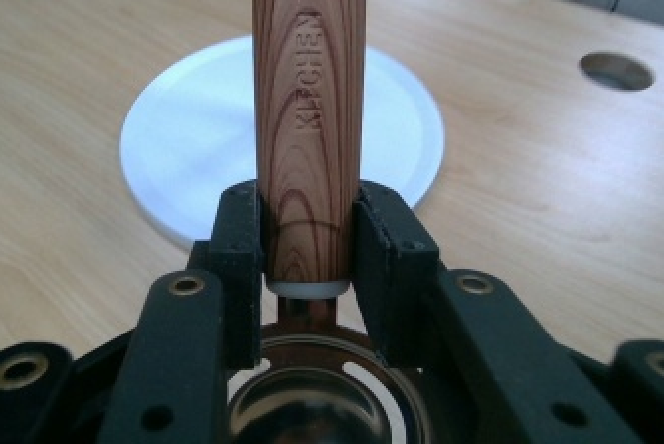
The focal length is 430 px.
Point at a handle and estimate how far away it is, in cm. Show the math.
Location: (309, 94)
Endpoints: (257, 131), (360, 131)
Size in the image = 360 - 257 = 103 px
Actual size ≈ 2.3 cm
Distance from the camera = focal length * actual size / size in the image = 430 * 2.3 / 103 = 9.6 cm
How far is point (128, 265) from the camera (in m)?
0.234
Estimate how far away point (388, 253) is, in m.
0.078
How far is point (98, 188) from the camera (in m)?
0.269
